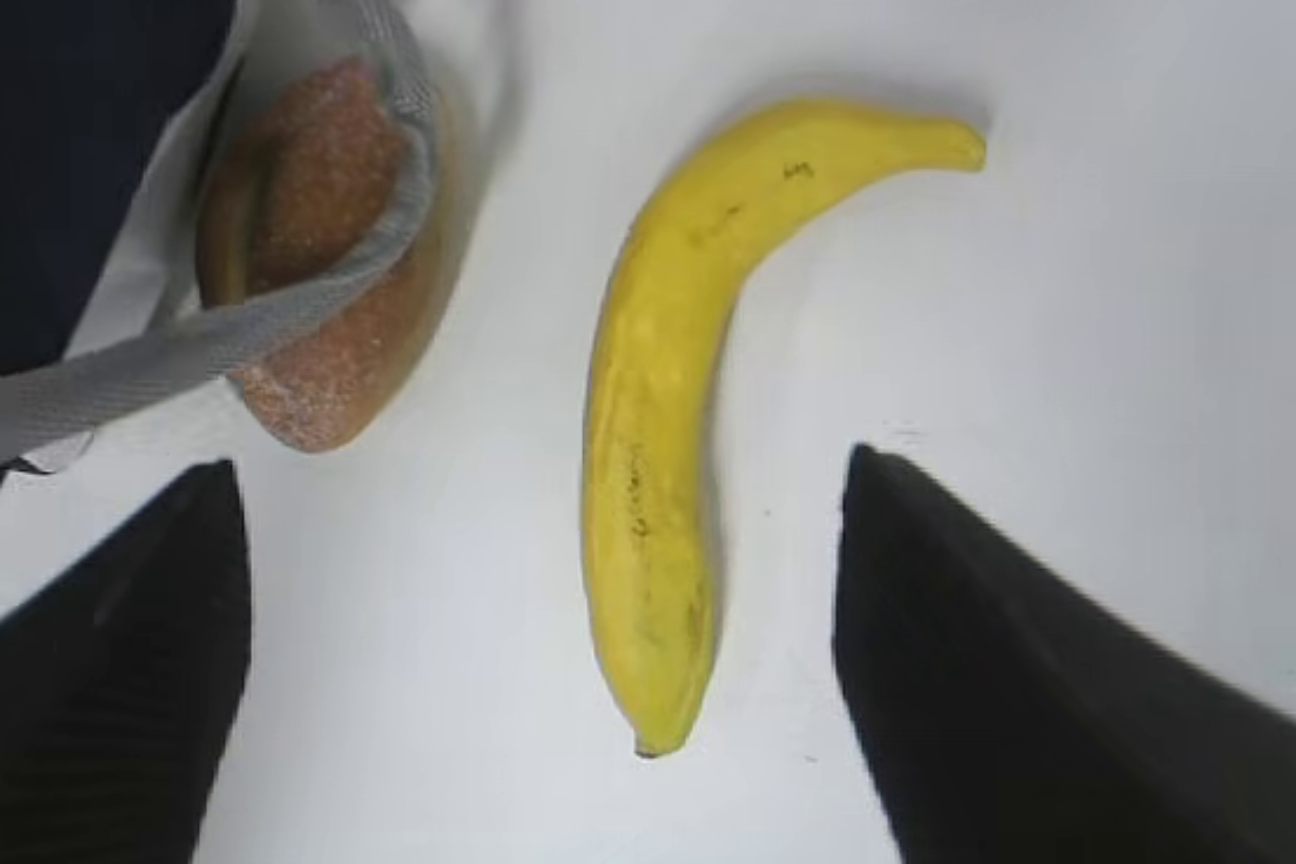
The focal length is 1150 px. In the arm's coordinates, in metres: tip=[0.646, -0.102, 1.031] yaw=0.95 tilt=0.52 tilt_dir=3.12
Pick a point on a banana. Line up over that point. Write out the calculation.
Banana: pixel (675, 416)
Where the gripper would land: (762, 377)
Offset right in the picture ≈ -0.021 m
Offset up in the picture ≈ -0.009 m
Picture right, in the arm's axes = (cos(yaw), sin(yaw)) = (cos(0.95), sin(0.95)) = (0.582, 0.813)
Picture up, in the arm's axes = (-sin(yaw), cos(yaw)) = (-0.813, 0.582)
Move = offset right * picture right + offset up * picture up = -0.021 * (0.582, 0.813) + (-0.009) * (-0.813, 0.582) = (-0.005, -0.022) m
New position = tip + move = (0.646, -0.102) + (-0.005, -0.022) = (0.641, -0.124) m
Length of the move = sqrt((-0.005)^2 + (-0.022)^2) = 0.023 m
Lined up to begin with (within 0.02 m)? 0.023 >= 0.02, so no
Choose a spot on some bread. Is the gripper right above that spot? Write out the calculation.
Bread: pixel (353, 362)
Where the gripper would land: (762, 377)
Offset right in the picture ≈ -0.107 m
Offset up in the picture ≈ 0.007 m
Picture right, in the arm's axes = (cos(yaw), sin(yaw)) = (cos(0.95), sin(0.95)) = (0.582, 0.813)
Picture up, in the arm's axes = (-sin(yaw), cos(yaw)) = (-0.813, 0.582)
Move = offset right * picture right + offset up * picture up = -0.107 * (0.582, 0.813) + 0.007 * (-0.813, 0.582) = (-0.068, -0.083) m
New position = tip + move = (0.646, -0.102) + (-0.068, -0.083) = (0.578, -0.185) m
Length of the move = sqrt((-0.068)^2 + (-0.083)^2) = 0.107 m
Lined up (within 0.02 m)? 0.107 >= 0.02, so no
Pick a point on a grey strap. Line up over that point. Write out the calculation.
Grey strap: pixel (149, 355)
Where the gripper would land: (762, 377)
Offset right in the picture ≈ -0.120 m
Offset up in the picture ≈ 0.013 m
Picture right, in the arm's axes = (cos(yaw), sin(yaw)) = (cos(0.95), sin(0.95)) = (0.582, 0.813)
Picture up, in the arm's axes = (-sin(yaw), cos(yaw)) = (-0.813, 0.582)
Move = offset right * picture right + offset up * picture up = -0.120 * (0.582, 0.813) + 0.013 * (-0.813, 0.582) = (-0.080, -0.090) m
New position = tip + move = (0.646, -0.102) + (-0.080, -0.090) = (0.566, -0.192) m
Length of the move = sqrt((-0.080)^2 + (-0.090)^2) = 0.120 m
Lined up to begin with (within 0.02 m)? 0.120 >= 0.02, so no
